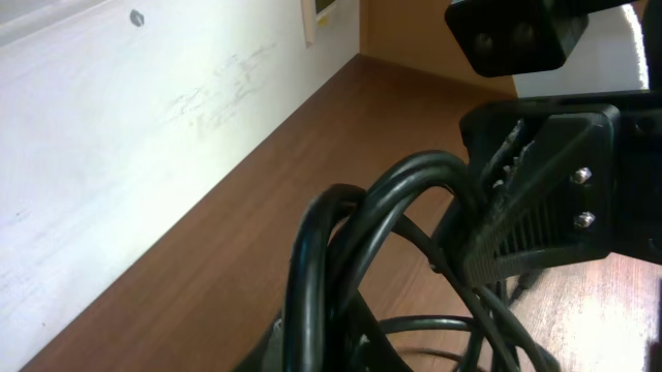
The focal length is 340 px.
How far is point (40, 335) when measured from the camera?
48.4cm

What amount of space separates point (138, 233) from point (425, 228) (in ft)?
1.610

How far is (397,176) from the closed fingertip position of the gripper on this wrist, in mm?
42

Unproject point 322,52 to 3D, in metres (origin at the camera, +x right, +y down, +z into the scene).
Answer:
(-0.023, -0.327, 0.814)

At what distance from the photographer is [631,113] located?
0.135m

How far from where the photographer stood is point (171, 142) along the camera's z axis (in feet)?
1.796

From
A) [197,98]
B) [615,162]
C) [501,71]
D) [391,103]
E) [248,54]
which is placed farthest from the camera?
[391,103]

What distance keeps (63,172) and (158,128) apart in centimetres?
13.9

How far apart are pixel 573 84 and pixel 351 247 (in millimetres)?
153

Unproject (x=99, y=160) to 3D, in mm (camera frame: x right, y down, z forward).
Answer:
(-320, -36, 459)

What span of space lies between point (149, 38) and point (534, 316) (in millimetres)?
670

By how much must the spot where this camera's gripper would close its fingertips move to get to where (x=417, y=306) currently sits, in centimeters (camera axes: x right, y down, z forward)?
(13.0, 14.6, 40.8)

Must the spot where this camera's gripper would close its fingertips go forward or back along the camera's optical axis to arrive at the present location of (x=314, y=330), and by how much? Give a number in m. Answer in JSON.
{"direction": "back", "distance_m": 0.028}

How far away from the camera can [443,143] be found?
28.38 inches

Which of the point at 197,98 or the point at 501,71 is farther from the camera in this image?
the point at 197,98

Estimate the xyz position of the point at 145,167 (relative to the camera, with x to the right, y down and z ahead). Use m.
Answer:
(-0.293, -0.029, 0.525)

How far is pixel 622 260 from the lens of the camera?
531 mm

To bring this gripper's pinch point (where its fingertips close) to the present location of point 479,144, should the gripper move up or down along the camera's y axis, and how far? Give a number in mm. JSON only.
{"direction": "up", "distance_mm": 54}

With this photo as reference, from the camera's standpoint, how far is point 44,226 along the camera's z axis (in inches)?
17.00

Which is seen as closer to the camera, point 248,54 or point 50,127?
point 50,127

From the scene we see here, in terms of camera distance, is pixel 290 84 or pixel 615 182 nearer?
pixel 615 182

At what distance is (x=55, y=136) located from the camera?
1.320ft

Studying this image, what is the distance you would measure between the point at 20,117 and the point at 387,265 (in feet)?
1.685

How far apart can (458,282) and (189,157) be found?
55.9 cm

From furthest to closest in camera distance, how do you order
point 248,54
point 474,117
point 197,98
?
point 248,54 > point 197,98 > point 474,117

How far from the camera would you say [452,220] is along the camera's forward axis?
0.443 feet

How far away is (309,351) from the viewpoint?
6.4 centimetres
